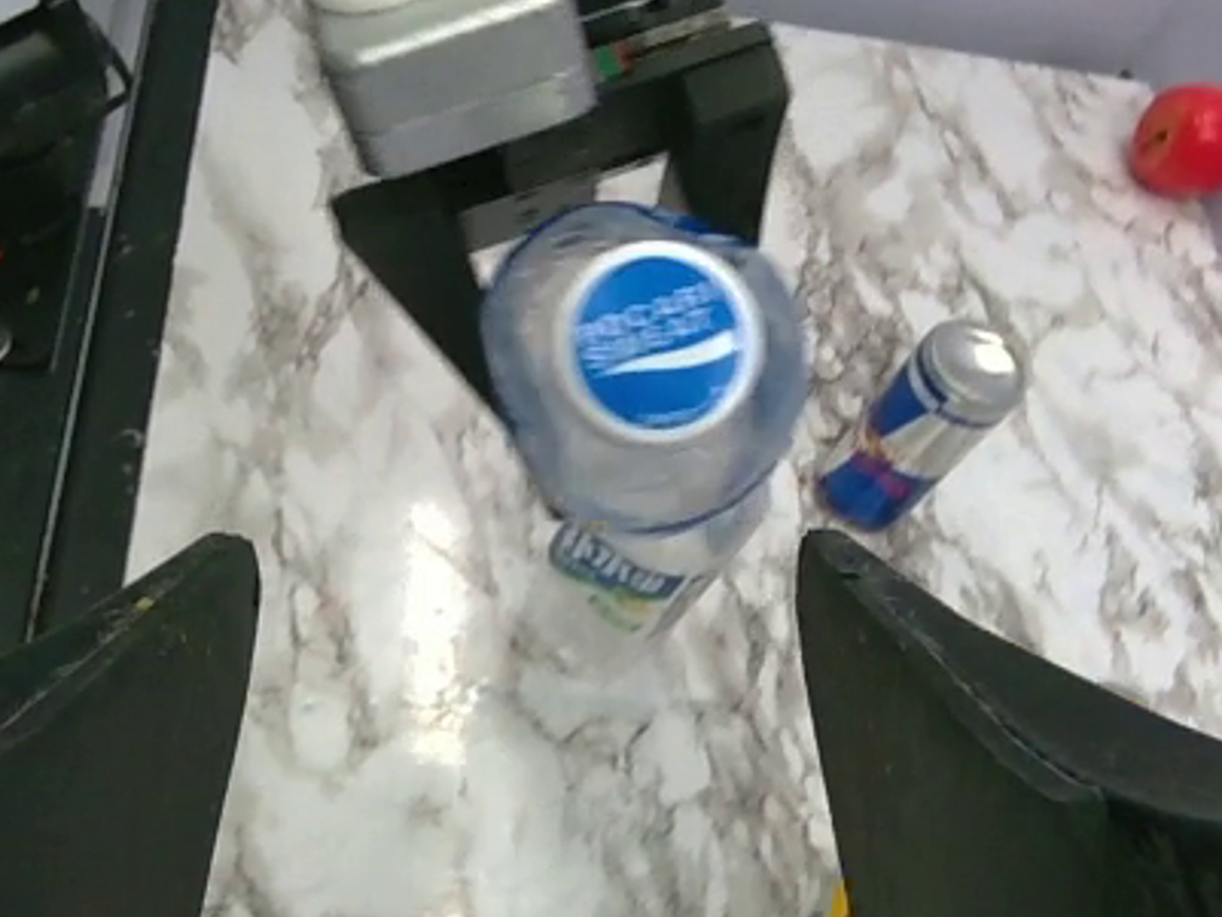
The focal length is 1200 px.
The vertical direction in the picture that takes the marble to the blue cap near (662, 330) is up.
Along the camera's depth axis, the marble relative to the blue cap near (662, 330) is farther.
